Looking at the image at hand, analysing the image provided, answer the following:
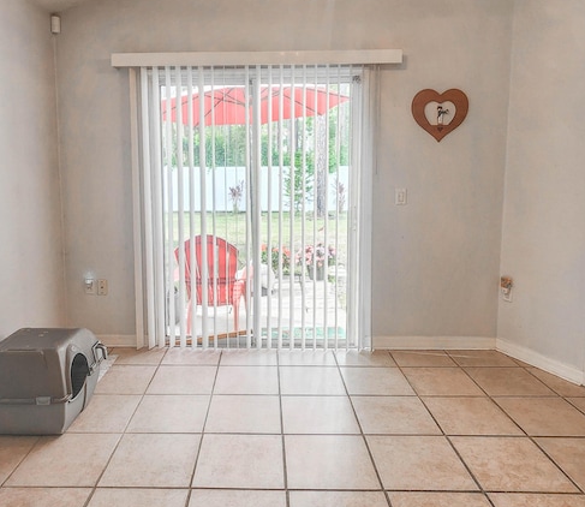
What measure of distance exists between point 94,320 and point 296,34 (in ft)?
8.28

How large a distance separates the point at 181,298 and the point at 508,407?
2.20 m

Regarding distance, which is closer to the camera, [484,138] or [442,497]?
[442,497]

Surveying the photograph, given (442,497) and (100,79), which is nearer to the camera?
(442,497)

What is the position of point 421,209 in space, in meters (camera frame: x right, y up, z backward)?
(0.91, 0.31, -4.00)

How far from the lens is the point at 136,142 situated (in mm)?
3819

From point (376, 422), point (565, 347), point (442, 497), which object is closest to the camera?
point (442, 497)

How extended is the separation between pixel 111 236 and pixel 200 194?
0.74m

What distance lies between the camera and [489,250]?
13.4 feet

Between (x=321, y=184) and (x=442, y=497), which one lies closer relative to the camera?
(x=442, y=497)

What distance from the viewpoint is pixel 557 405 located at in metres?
3.19

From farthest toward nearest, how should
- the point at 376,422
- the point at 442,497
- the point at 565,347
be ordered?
1. the point at 565,347
2. the point at 376,422
3. the point at 442,497

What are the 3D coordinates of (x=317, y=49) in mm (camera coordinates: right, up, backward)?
(171, 1409, -3820)

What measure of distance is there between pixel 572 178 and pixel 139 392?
2.91 m

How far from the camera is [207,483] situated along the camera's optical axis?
2.33m

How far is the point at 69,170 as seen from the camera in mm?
3884

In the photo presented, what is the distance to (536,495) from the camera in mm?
2313

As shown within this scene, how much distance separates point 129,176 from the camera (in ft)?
12.9

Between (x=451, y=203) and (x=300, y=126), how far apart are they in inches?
47.5

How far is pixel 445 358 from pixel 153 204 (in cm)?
234

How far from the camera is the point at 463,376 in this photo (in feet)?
11.9

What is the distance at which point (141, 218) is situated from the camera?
3.91 metres

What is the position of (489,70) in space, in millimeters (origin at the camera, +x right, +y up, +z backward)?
(1359, 1270, -3900)
